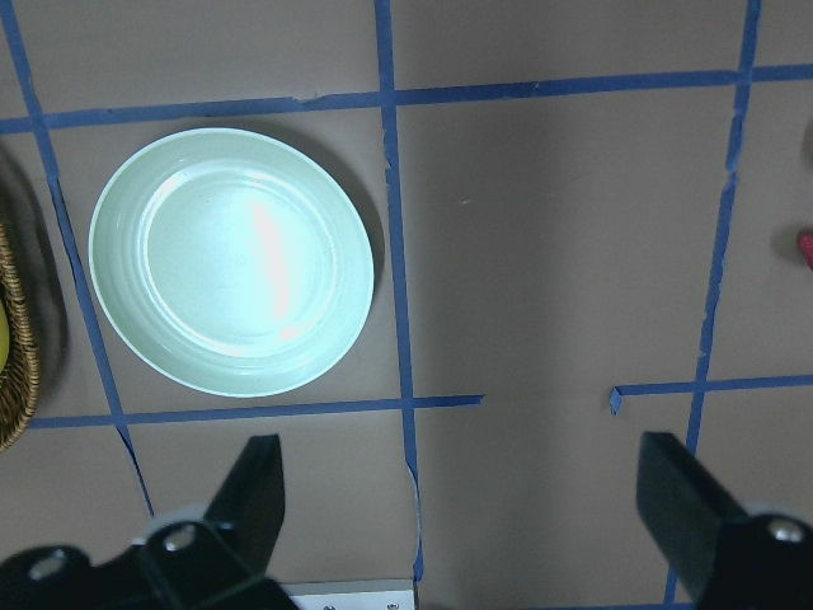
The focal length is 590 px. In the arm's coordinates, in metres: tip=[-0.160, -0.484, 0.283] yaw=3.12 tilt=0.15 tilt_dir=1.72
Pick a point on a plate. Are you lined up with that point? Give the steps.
Plate: pixel (233, 261)
Where the gripper would land: (429, 218)
Error right in the image ≈ -0.143 m
Error up in the image ≈ -0.027 m
Image right, in the arm's axes = (cos(yaw), sin(yaw)) = (cos(3.12), sin(3.12)) = (-1.000, 0.022)
Image up, in the arm's axes = (-sin(yaw), cos(yaw)) = (-0.022, -1.000)
Move = error right × image right + error up × image up = -0.143 × (-1.000, 0.022) + (-0.027) × (-0.022, -1.000) = (0.144, 0.024) m
Target = tip + move = (-0.160, -0.484) + (0.144, 0.024) = (-0.016, -0.460) m
Distance to move = √(0.144² + 0.024²) = 0.146 m
Lined up (within 0.02 m)? 0.146 ≥ 0.02, so no
